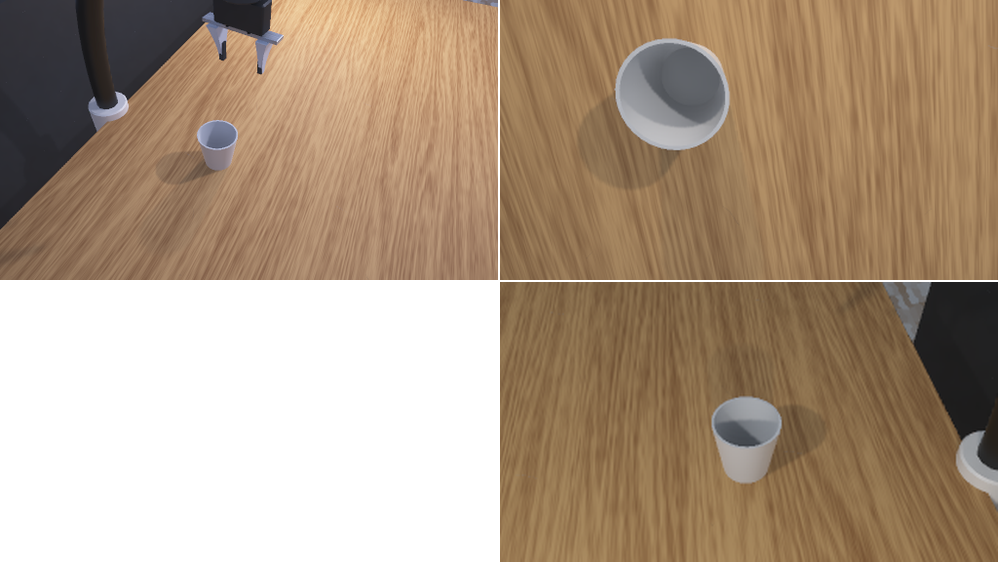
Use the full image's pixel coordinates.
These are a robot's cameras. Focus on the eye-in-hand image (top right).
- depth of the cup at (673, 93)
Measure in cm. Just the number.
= 42.6
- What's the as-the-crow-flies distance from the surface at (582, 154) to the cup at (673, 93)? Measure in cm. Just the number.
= 10.6
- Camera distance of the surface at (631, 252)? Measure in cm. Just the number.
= 48.2
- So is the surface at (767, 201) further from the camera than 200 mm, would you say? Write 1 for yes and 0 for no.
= 1
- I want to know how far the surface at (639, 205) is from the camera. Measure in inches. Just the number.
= 18.3
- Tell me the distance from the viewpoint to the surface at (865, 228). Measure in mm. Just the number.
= 461
